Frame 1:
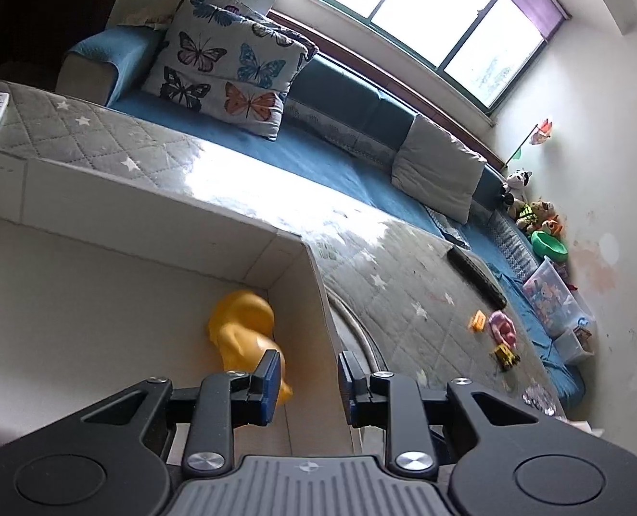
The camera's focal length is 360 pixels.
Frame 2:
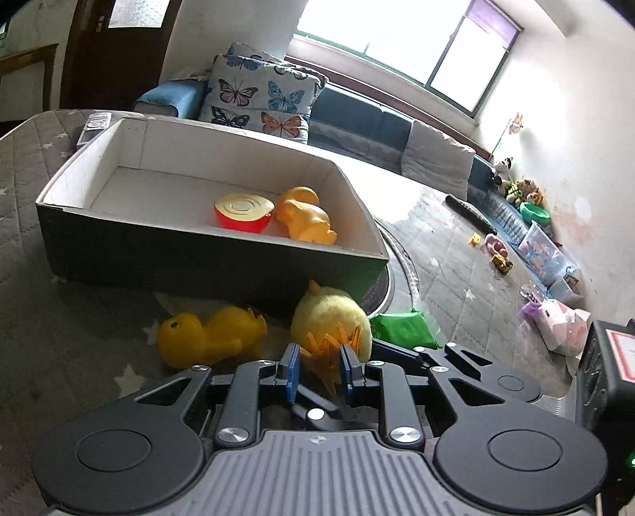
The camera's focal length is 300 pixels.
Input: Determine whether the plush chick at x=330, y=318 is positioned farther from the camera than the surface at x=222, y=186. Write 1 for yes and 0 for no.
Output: 0
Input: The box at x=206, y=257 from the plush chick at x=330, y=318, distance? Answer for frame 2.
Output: ~0.092 m.
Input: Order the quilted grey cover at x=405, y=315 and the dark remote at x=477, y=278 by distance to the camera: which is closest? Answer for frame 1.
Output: The quilted grey cover.
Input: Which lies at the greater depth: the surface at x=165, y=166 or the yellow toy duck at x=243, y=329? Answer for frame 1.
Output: The surface at x=165, y=166.
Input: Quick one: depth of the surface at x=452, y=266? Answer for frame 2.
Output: ~0.426 m.
